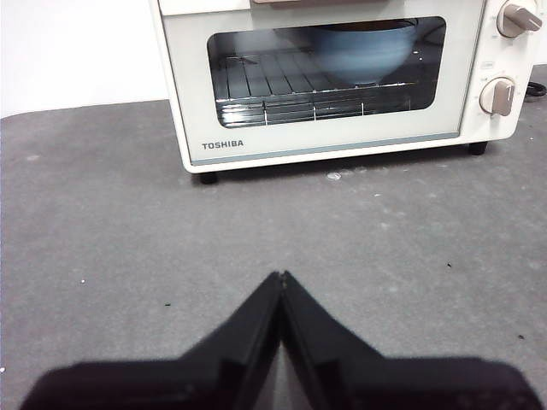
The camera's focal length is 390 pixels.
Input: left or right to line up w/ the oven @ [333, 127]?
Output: Right
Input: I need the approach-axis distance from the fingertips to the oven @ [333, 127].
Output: 29.5 cm
